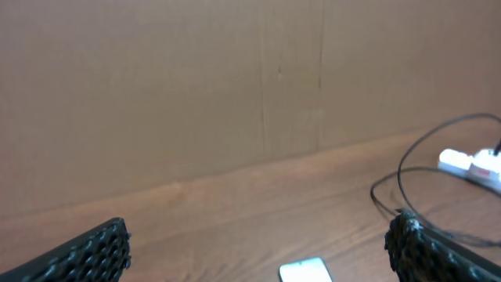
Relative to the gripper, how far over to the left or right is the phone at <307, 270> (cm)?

9.0 cm to the right

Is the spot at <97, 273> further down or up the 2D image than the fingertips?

down

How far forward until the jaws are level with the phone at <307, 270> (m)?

0.202 m

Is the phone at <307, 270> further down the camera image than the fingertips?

yes

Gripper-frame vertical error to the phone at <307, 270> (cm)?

29.1 cm down

